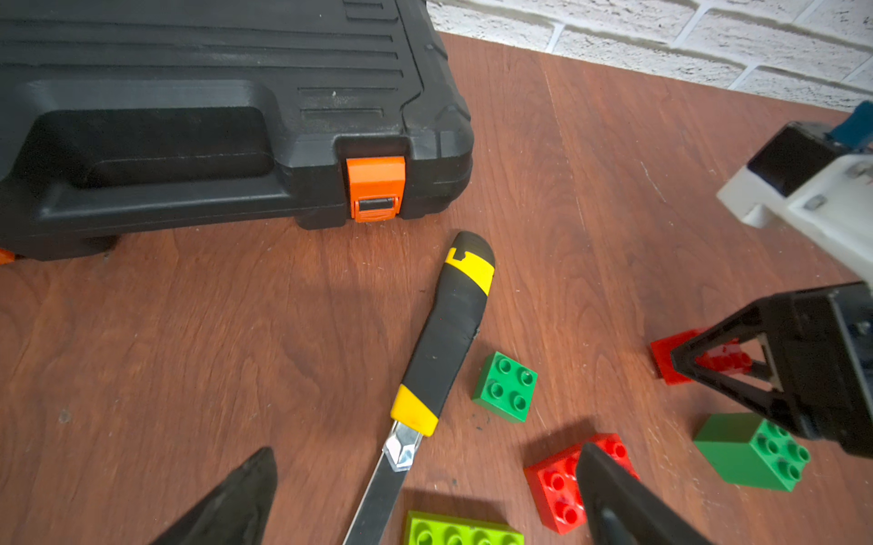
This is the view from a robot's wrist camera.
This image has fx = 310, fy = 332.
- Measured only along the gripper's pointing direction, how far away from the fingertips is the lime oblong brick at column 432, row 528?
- About 2.7 cm, forward only.
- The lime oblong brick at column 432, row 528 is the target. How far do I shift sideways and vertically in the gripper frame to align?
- You'd move 0.1 cm right and 9.5 cm down.
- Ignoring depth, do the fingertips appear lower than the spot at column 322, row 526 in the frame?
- No.
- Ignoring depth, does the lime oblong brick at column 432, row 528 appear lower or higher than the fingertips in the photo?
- In the photo, the lime oblong brick at column 432, row 528 appears lower than the fingertips.
